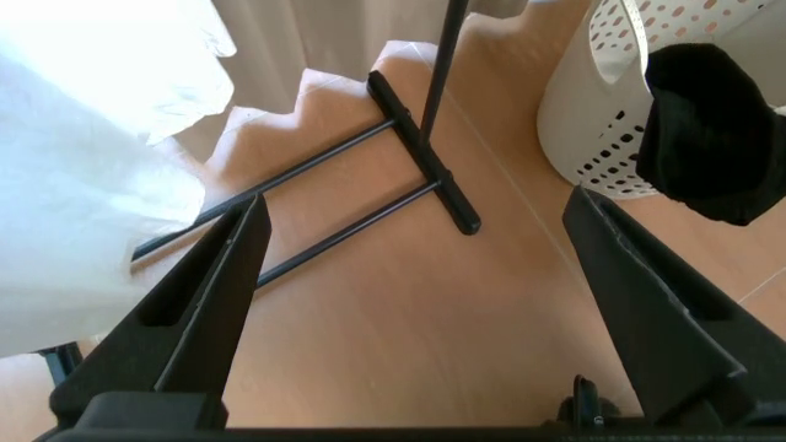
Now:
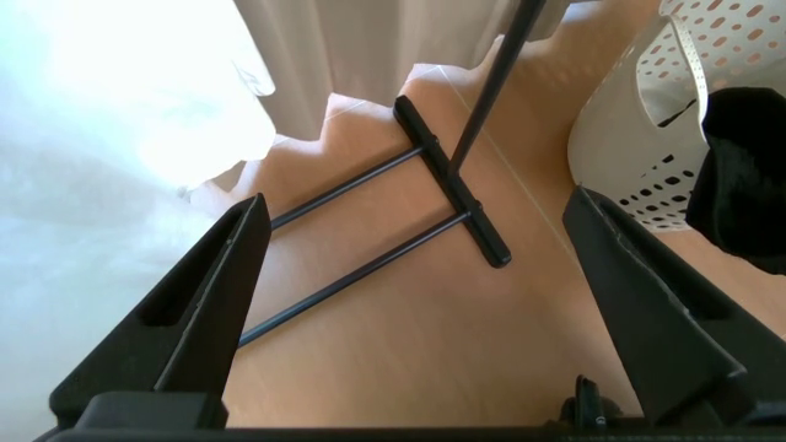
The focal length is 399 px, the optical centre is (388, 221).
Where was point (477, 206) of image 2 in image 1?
[447, 176]
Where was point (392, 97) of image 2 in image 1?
[364, 71]
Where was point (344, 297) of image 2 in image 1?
[317, 264]
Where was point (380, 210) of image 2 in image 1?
[353, 181]
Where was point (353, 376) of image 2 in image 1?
[325, 339]
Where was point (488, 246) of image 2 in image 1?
[458, 213]
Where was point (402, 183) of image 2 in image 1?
[375, 155]
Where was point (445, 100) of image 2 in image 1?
[418, 76]
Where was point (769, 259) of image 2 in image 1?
[705, 202]
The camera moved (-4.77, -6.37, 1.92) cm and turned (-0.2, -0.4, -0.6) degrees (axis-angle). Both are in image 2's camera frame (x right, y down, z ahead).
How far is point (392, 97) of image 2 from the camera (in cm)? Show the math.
Match in image 1: (364, 71)
Lens distortion: small
With the camera's turn undone = (364, 71) rotated by (0.2, 0.4, 0.6) degrees = (368, 69)
Parallax in y = 69 - 97 = -28 px
Pixels from centre = 69 - 221 = -152 px
Depth = (focal length × move down - pixels from centre × move ahead) / parallax = (399 × (-6.37) - (-152) × 1.92) / (-28) = (-2541.63 - (-291.84)) / (-28) = -2249.79 / (-28) = 80.3 cm
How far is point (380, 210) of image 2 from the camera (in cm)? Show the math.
Match in image 1: (353, 181)
Lens distortion: small
With the camera's turn undone = (353, 181) rotated by (0.2, 0.4, 0.6) degrees = (356, 179)
Parallax in y = 179 - 210 = -31 px
Pixels from centre = 179 - 221 = -42 px
Depth = (focal length × move down - pixels from centre × move ahead) / parallax = (399 × (-6.37) - (-42) × 1.92) / (-31) = (-2541.63 - (-80.64)) / (-31) = -2460.99 / (-31) = 79.4 cm
